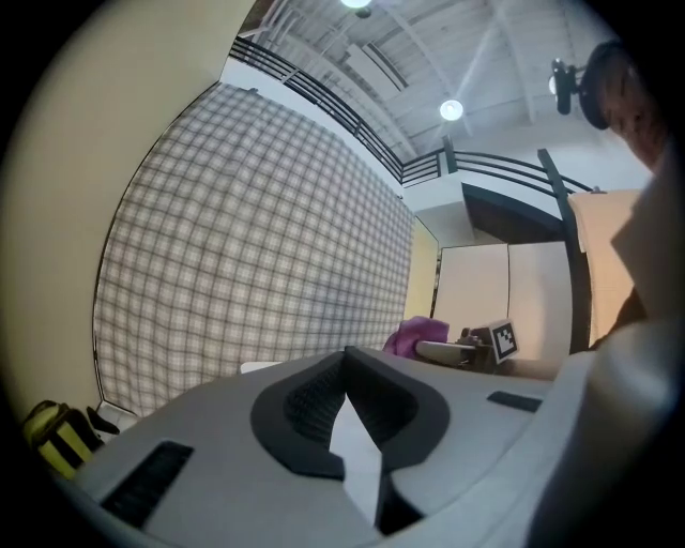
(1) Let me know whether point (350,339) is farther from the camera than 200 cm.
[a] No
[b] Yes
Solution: [a]
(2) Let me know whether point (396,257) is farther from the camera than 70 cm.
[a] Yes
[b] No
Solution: [a]
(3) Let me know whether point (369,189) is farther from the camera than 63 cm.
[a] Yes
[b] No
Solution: [a]
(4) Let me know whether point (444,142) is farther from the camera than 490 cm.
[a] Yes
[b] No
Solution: [b]
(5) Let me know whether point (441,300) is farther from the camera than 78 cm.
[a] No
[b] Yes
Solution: [b]
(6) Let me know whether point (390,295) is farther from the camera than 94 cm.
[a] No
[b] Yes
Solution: [b]
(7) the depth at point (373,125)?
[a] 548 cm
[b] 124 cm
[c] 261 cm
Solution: [c]
